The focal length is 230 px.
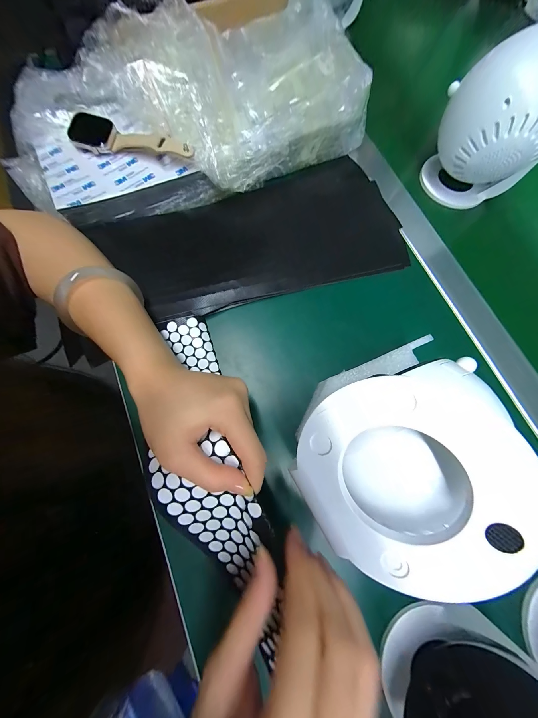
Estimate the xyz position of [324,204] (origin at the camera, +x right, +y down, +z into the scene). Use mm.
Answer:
(76, -212, 322)

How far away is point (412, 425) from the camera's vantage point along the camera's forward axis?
0.302 ft

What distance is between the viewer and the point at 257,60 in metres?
0.253

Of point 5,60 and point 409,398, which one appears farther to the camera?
point 5,60

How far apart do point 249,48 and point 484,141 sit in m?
0.260

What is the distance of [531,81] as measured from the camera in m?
0.190

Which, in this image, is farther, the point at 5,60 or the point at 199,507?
the point at 5,60

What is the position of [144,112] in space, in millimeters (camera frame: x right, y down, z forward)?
(-127, -252, 239)

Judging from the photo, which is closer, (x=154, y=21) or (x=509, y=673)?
(x=509, y=673)

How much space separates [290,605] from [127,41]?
450 millimetres

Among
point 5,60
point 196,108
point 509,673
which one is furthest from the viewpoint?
point 5,60

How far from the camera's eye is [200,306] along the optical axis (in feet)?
0.776

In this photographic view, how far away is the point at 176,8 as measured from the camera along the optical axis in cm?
22.1

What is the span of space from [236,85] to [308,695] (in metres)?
0.446

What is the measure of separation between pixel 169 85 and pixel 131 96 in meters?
0.041

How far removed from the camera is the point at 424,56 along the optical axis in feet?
2.683

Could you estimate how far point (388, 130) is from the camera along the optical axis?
3.358ft

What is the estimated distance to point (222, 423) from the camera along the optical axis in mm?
137

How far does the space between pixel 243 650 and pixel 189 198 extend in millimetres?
358

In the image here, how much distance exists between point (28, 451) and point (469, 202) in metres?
0.669

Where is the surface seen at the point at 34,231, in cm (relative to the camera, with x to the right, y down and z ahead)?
(-20.2, -11.0, 20.2)

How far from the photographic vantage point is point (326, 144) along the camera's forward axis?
272 millimetres

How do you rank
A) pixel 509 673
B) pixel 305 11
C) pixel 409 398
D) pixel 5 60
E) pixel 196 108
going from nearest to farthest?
pixel 409 398
pixel 509 673
pixel 196 108
pixel 305 11
pixel 5 60
